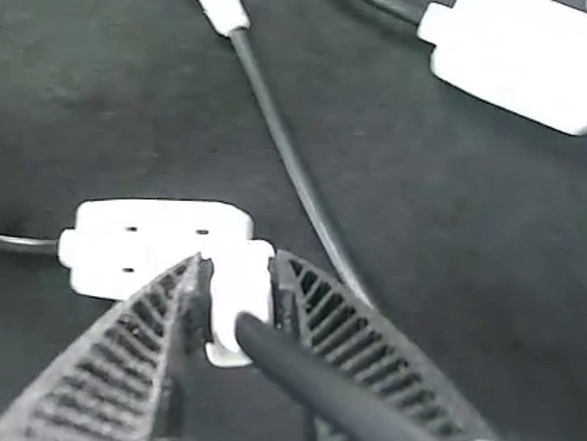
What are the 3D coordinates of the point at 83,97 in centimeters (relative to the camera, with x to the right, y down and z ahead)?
(-7.4, -4.3, 22.2)

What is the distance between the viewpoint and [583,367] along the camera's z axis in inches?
7.50

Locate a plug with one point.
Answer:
(232, 315)

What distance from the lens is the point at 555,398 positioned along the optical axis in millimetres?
190

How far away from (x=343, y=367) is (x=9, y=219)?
159 mm

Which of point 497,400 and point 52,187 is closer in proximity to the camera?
point 497,400

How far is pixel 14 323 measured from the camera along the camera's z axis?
0.212 m

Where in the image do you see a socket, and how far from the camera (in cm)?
(153, 243), 19.1 cm

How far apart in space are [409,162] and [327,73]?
0.133 feet

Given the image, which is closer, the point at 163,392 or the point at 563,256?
the point at 163,392

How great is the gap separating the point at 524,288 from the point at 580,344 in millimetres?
22

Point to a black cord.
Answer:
(327, 389)

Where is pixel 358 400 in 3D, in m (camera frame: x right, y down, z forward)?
(0.009, 0.024, 0.087)

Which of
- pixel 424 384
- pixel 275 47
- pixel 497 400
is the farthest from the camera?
pixel 275 47

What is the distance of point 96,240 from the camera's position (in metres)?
0.195

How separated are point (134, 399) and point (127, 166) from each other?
135mm

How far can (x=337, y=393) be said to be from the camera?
0.089 m

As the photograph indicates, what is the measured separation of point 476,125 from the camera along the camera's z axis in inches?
8.04

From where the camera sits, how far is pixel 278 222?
207 mm

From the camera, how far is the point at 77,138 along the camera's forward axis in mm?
220
